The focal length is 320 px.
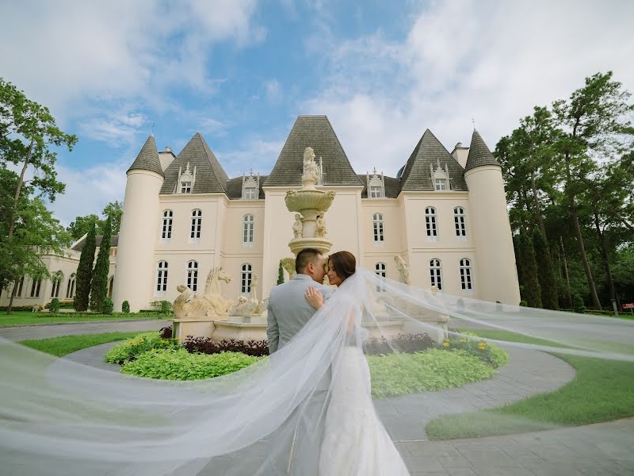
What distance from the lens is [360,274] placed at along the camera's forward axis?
127 inches

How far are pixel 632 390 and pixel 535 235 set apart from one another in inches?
1197

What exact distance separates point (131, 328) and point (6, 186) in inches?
1060

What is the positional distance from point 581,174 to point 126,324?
114ft

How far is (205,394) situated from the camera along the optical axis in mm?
2610

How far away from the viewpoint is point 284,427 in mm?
2340

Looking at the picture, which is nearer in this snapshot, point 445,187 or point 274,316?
point 274,316

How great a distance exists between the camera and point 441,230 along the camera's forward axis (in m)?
27.1

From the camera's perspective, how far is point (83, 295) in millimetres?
25376

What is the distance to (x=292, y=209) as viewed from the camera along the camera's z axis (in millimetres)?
11235

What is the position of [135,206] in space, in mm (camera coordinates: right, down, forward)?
(-14877, -2571, 25890)

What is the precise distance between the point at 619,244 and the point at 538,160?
12.9m

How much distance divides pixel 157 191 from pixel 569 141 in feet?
115

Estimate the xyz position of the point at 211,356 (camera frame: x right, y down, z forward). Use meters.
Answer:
(-2.31, 2.60, 6.97)

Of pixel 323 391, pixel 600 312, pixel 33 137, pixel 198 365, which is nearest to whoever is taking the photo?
pixel 323 391

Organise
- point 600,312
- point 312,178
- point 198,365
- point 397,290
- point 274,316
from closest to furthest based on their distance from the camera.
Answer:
1. point 274,316
2. point 397,290
3. point 198,365
4. point 312,178
5. point 600,312

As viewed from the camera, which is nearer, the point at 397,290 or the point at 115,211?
the point at 397,290

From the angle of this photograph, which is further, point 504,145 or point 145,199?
point 504,145

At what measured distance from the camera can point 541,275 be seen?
26.5 m

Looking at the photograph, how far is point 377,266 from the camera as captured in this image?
27825 mm

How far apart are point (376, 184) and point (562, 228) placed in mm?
20964

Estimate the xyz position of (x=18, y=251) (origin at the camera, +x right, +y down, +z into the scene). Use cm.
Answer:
(-2311, 101, 2425)

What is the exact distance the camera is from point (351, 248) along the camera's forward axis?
25573 mm
